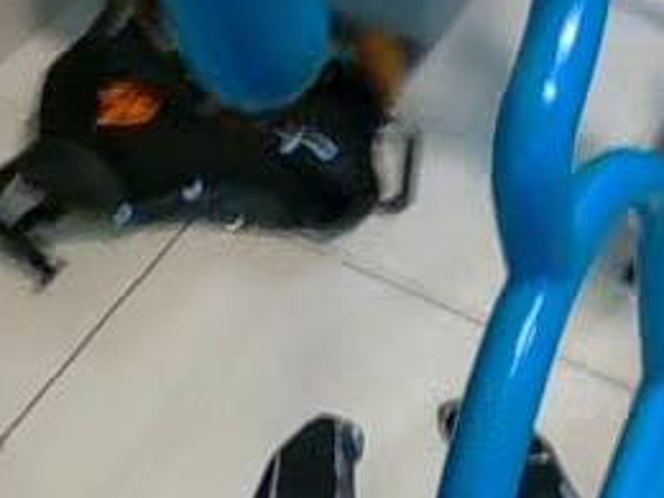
distance camera to the spot at pixel (213, 54) - 8 centimeters.
range to the spot at pixel (315, 47) - 8 centimeters.
farther from camera (the spot at pixel (660, 466) vs the spot at pixel (282, 21)) - The spot at pixel (660, 466).
distance from camera to the spot at pixel (547, 486) - 8 centimeters.
the spot at pixel (575, 261) range from camera - 8 centimeters.
depth to the spot at pixel (274, 476) - 9 centimeters.
est. distance the spot at pixel (547, 486) to the spot at pixel (315, 47) - 4 centimeters.
